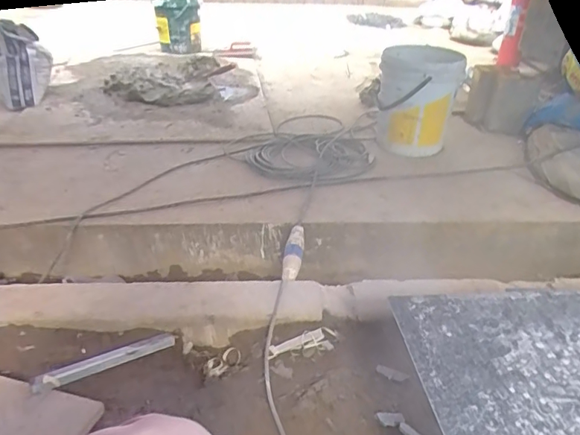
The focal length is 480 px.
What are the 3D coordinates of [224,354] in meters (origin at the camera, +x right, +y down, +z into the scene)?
(-0.144, 0.302, 1.050)

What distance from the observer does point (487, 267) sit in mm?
1520

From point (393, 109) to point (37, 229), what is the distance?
1.252m

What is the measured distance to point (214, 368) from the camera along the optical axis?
1016 mm

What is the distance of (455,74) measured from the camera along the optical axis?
5.608 feet

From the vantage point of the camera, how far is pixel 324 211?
1.467 meters

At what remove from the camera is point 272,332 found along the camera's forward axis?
3.386 ft

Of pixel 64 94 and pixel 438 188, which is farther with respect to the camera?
pixel 64 94

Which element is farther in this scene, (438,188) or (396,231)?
(438,188)

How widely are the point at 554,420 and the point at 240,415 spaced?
0.496 meters

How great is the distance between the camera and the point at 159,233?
140.8 cm

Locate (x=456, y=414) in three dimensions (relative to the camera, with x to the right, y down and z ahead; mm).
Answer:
(216, 255, 618)

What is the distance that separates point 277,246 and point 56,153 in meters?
1.005

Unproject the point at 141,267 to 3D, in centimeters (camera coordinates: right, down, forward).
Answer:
(-45.4, 15.1, 145.5)

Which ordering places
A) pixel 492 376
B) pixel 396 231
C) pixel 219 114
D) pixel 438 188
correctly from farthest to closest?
pixel 219 114 → pixel 438 188 → pixel 396 231 → pixel 492 376

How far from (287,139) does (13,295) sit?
112.3 centimetres

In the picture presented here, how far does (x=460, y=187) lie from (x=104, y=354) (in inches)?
48.79

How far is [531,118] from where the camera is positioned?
6.824 feet

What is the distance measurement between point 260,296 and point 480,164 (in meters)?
1.123

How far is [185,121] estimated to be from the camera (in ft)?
6.866

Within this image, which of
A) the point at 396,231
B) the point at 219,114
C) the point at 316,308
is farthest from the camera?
the point at 219,114

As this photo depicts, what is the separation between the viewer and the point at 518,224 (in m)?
1.466

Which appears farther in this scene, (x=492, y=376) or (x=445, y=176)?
(x=445, y=176)
